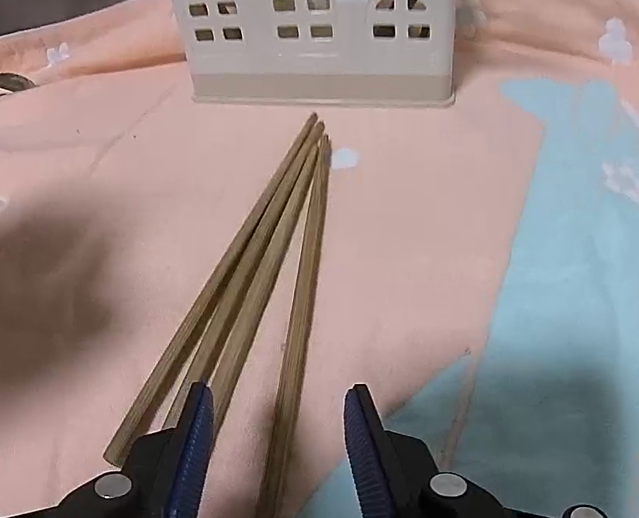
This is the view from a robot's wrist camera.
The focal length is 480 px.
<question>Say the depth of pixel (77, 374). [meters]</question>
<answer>~0.174m</answer>
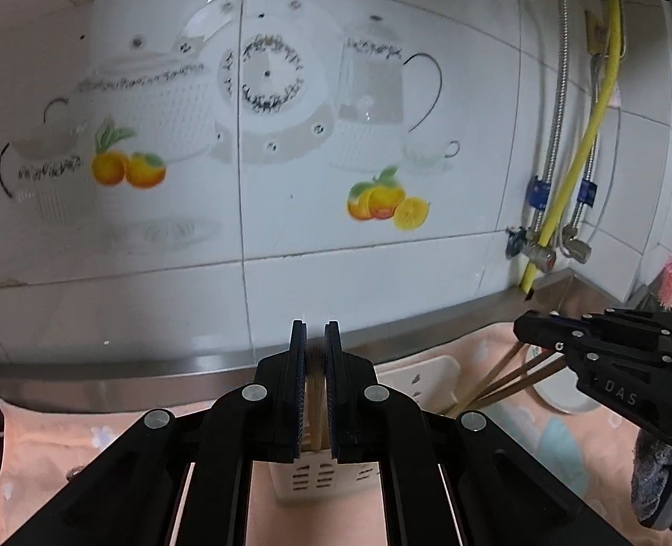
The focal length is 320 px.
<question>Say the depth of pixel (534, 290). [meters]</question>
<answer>~0.482m</answer>
